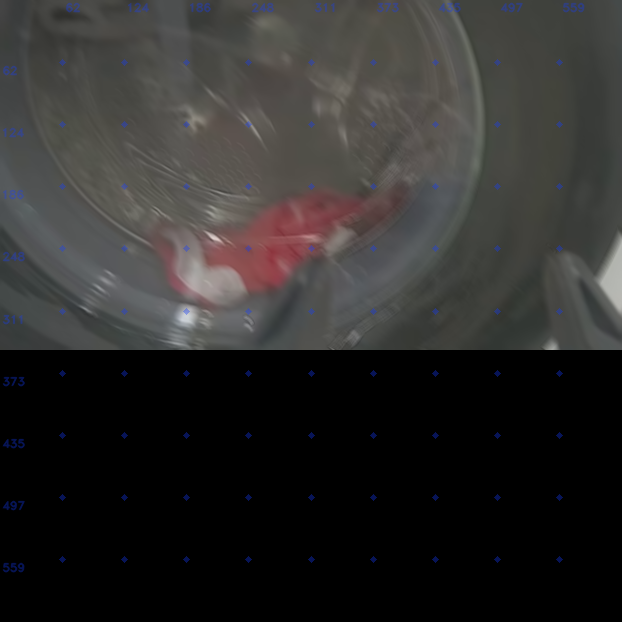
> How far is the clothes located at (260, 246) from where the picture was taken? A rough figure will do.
approx. 0.45 m
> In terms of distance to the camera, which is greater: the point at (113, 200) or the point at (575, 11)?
the point at (113, 200)
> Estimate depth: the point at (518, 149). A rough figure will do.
approx. 0.31 m
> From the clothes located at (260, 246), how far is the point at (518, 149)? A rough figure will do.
approx. 0.22 m
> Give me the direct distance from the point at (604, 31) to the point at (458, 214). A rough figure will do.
approx. 0.15 m
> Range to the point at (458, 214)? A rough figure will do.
approx. 0.35 m
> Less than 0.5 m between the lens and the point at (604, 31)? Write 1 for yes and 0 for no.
1
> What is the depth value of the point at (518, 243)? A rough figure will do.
approx. 0.33 m
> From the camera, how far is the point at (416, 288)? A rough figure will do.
approx. 0.37 m
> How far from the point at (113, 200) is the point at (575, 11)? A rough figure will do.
approx. 0.34 m
